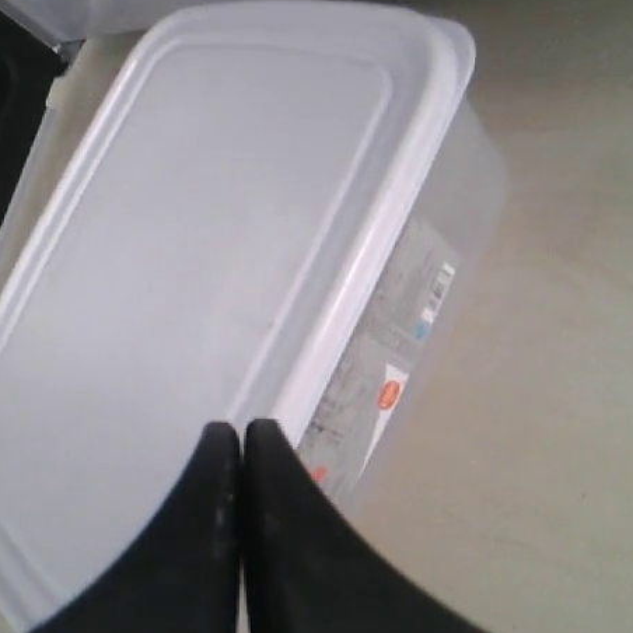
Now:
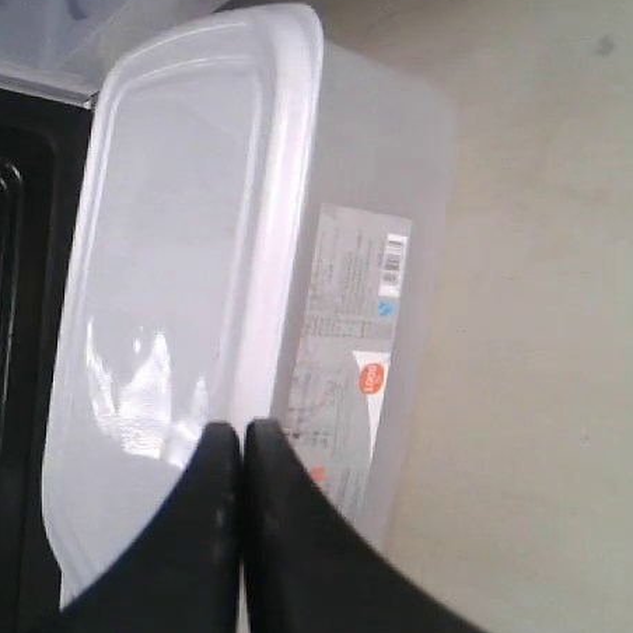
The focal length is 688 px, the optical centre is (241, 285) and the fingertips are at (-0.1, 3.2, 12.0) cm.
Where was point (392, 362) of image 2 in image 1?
[407, 384]
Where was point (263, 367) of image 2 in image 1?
[330, 350]
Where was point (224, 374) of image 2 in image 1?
[278, 346]
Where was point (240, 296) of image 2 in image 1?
[319, 275]
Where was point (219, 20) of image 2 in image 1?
[347, 7]
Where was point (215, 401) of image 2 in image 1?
[258, 373]
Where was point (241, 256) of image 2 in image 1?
[325, 240]
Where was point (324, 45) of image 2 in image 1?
[472, 64]
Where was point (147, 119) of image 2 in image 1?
[206, 78]
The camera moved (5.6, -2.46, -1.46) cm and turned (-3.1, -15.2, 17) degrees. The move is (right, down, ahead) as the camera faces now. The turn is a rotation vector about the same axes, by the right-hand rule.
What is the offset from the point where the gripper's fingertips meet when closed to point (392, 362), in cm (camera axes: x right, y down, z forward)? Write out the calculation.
Same point in image 1: (407, 384)
Lens distortion: small
Corrected for the turn = (407, 384) rotated by (3.1, 15.2, -17) degrees = (634, 268)
Disparity in x = 634 - 392 = 242 px
Pixels from centre = 634 - 241 = 393 px
Depth = (focal length × move right - pixels from centre × move ahead) / disparity = (688 × 5.6 - 393 × (-1.46)) / 242 = (3852.8 - (-573.78)) / 242 = 4426.58 / 242 = 18.3 cm
Right of the camera = (x - centre x) × depth / focal length = (392 - 241) × 18.3 / 688 = 4.0 cm
Down from the camera = (y - centre y) × depth / focal length = (362 - 285) × 18.3 / 688 = 2.0 cm
From the fingertips = (right, down, depth) - fingertips = (4.0, 2.0, 18.3) - (-0.1, 3.2, 12.0) = (4.1, -1.2, 6.3) cm
If I closed now, would that point be between the fingertips? no
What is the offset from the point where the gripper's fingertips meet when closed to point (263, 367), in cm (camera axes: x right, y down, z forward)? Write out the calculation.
Same point in image 1: (330, 350)
Lens distortion: small
Corrected for the turn = (330, 350) rotated by (3.1, 15.2, -17) degrees = (535, 257)
Disparity in x = 535 - 263 = 272 px
Pixels from centre = 535 - 241 = 294 px
Depth = (focal length × move right - pixels from centre × move ahead) / disparity = (688 × 5.6 - 294 × (-1.46)) / 272 = (3852.8 - (-429.24)) / 272 = 4282.04 / 272 = 15.7 cm
Right of the camera = (x - centre x) × depth / focal length = (263 - 241) × 15.7 / 688 = 0.5 cm
Down from the camera = (y - centre y) × depth / focal length = (367 - 285) × 15.7 / 688 = 1.9 cm
From the fingertips = (right, down, depth) - fingertips = (0.5, 1.9, 15.7) - (-0.1, 3.2, 12.0) = (0.6, -1.3, 3.7) cm
If I closed now, would that point be between the fingertips? no
